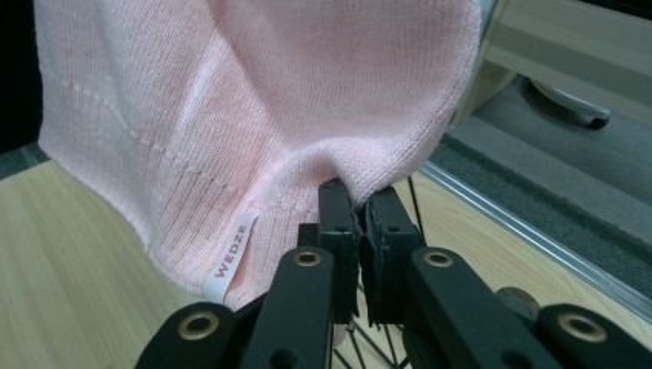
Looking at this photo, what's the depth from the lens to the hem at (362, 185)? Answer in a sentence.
Relative to the camera, the hem at (362, 185) sits at a depth of 3.7 inches.
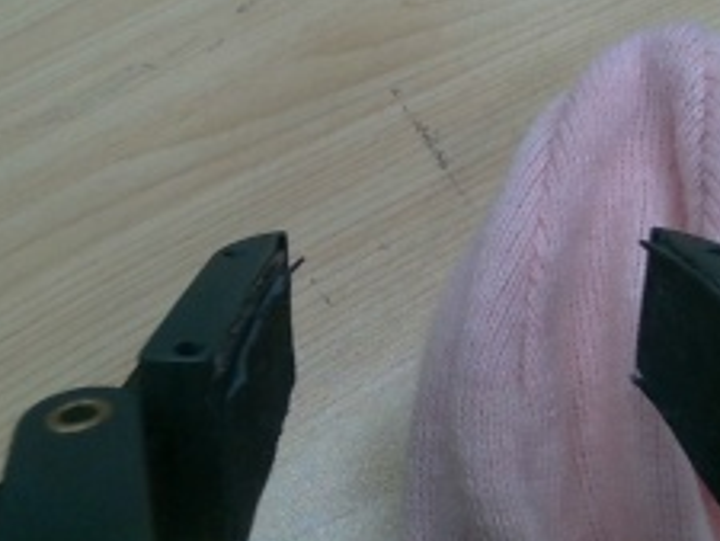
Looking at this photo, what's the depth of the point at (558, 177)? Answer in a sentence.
Relative to the camera, the point at (558, 177) sits at a depth of 6.5 inches.
